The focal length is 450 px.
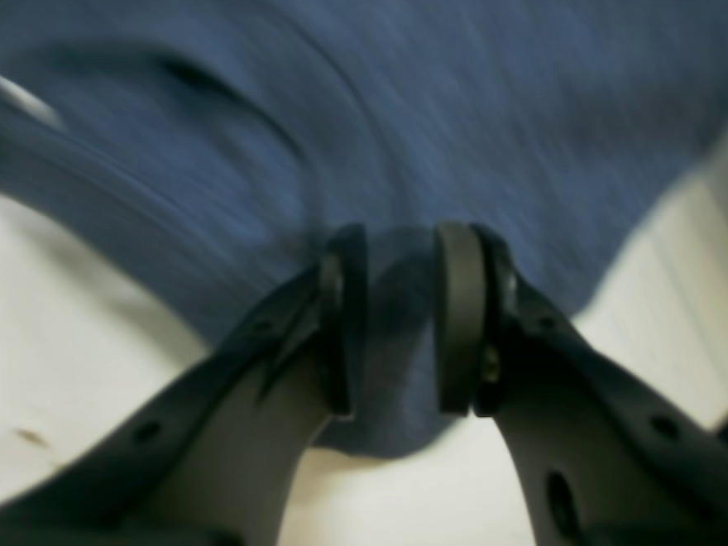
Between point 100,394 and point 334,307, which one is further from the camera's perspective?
point 100,394

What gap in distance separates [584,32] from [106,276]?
192 millimetres

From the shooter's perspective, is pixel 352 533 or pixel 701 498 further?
pixel 352 533

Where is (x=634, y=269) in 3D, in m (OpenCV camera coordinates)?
(0.107, -0.002, 0.166)

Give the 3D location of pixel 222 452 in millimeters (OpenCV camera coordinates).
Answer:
(-20, 26, 67)

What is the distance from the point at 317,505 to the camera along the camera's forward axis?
17.7cm

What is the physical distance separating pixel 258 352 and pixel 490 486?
5.24 inches

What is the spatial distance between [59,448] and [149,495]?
0.541ft

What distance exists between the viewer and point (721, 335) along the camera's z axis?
163mm

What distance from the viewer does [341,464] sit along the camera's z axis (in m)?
0.175

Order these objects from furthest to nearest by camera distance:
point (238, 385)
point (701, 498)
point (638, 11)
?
point (638, 11)
point (238, 385)
point (701, 498)

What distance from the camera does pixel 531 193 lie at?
0.493 ft

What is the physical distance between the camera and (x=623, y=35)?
15.1 cm

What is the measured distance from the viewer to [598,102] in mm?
154

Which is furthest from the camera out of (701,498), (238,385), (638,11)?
(638,11)

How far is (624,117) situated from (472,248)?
4.38 inches

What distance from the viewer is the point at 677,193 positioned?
162 millimetres

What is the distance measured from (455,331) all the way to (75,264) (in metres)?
0.152

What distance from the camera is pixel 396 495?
0.569 ft

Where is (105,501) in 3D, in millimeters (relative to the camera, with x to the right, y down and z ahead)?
(-29, 26, 53)

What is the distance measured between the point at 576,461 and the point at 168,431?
0.197ft

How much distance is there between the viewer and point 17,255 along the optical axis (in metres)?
0.177

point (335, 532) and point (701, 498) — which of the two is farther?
point (335, 532)
